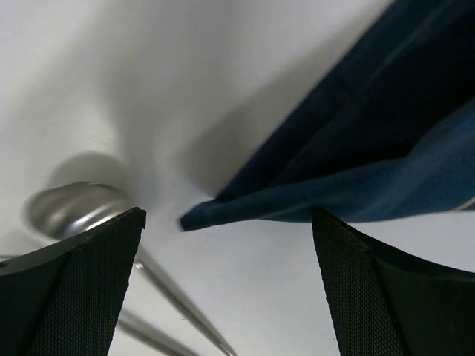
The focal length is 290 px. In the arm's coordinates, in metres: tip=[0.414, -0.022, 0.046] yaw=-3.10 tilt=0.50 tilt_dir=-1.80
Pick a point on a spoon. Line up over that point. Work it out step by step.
Spoon: at (61, 211)
Where the gripper would land: (224, 207)
Gap right in the image ≈ -0.082 m
Gap up in the image ≈ 0.002 m
Image right, in the arm's axes = (cos(yaw), sin(yaw)) = (cos(-3.10), sin(-3.10)) = (-0.999, -0.042)
Image up, in the arm's axes = (-sin(yaw), cos(yaw)) = (0.042, -0.999)
Move = gap right * image right + gap up * image up = -0.082 * (-0.999, -0.042) + 0.002 * (0.042, -0.999) = (0.082, 0.001) m
New position = tip + move = (0.414, -0.022) + (0.082, 0.001) = (0.496, -0.021) m
Length of the move = sqrt(0.082^2 + 0.001^2) = 0.082 m
Already lined up (within 0.02 m)? 0.082 >= 0.02, so no
